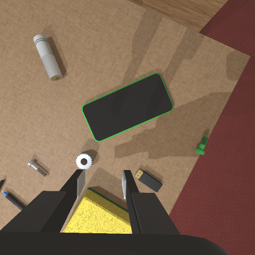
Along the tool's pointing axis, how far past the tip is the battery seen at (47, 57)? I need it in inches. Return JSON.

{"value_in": 2.0}

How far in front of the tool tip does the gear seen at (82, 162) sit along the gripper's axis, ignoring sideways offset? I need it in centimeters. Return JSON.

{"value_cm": 6.4}

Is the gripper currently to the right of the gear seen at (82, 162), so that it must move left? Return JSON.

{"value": true}

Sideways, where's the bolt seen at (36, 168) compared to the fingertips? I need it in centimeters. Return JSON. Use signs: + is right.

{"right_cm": -12.5}

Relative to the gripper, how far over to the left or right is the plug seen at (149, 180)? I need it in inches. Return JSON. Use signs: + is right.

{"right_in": 2.9}

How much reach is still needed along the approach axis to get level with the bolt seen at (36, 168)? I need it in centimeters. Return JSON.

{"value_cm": 6.9}

